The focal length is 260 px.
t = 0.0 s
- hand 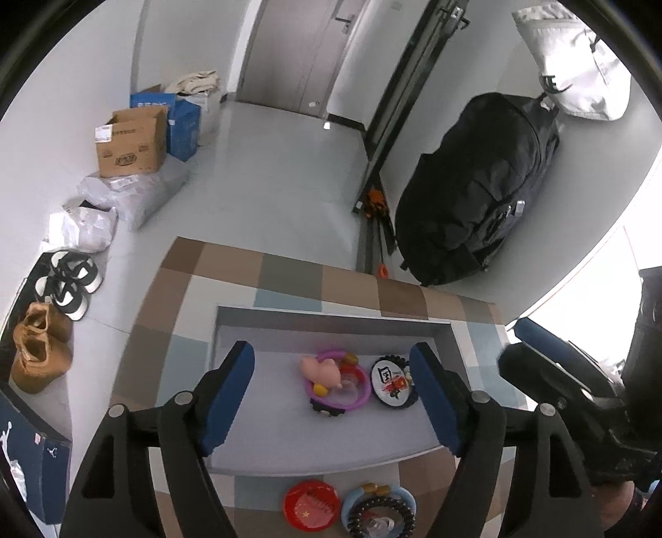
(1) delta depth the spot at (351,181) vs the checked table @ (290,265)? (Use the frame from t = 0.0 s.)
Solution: ~105.6 cm.
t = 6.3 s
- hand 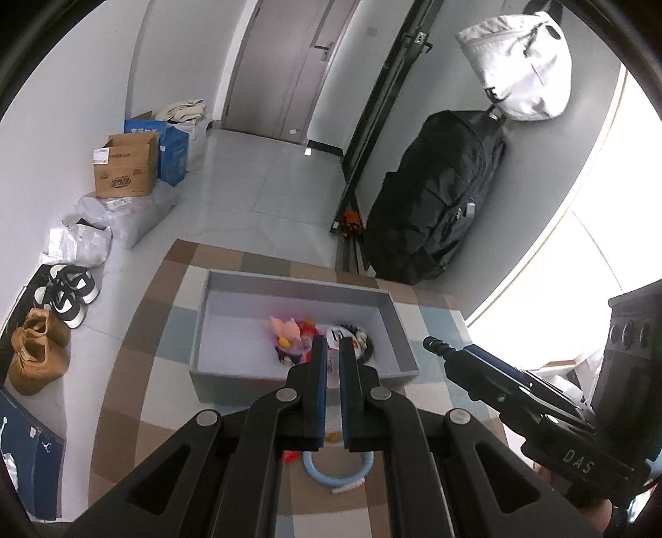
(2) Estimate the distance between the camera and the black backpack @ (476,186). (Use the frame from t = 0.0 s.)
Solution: ~35.6 cm.
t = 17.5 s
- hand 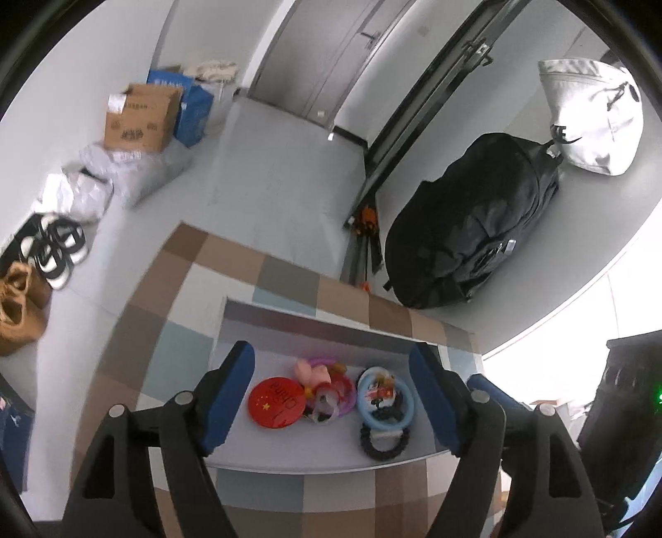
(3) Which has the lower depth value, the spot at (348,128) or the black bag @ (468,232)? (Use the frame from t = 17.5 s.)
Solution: The black bag @ (468,232).
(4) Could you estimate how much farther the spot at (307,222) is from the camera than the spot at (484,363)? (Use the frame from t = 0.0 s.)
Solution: ~72.8 cm.
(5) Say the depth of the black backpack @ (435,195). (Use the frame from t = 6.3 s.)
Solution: ~44.1 cm.
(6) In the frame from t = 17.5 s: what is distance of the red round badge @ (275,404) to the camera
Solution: ~15.7 cm.
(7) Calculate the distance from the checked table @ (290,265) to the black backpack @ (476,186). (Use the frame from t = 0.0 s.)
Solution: ~33.4 cm.
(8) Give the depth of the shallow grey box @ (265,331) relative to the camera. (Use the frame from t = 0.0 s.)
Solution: ~16.7 cm.
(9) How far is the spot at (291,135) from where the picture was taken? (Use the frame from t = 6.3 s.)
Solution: ~208.3 cm.
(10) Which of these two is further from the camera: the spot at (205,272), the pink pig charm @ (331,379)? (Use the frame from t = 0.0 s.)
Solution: The spot at (205,272).
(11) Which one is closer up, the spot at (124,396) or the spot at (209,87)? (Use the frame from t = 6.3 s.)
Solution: The spot at (124,396).
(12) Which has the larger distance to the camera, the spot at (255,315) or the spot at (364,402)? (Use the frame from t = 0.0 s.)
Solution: The spot at (364,402).
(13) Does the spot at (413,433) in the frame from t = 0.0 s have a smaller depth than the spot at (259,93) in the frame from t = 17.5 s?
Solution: Yes.
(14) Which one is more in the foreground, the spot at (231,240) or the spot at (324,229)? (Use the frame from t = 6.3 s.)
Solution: The spot at (231,240).
